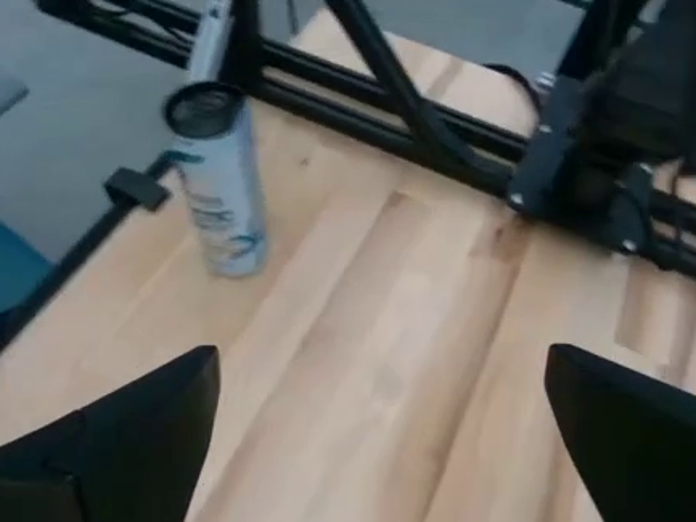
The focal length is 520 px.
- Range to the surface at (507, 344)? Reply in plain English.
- Maybe 43 centimetres.
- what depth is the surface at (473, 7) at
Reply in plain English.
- Around 215 centimetres.
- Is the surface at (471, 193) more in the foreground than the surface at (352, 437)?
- no
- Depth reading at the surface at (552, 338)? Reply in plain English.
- It's about 44 centimetres away.
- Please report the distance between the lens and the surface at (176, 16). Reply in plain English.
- The depth is 59 centimetres.
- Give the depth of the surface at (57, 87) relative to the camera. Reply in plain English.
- I'd estimate 173 centimetres.
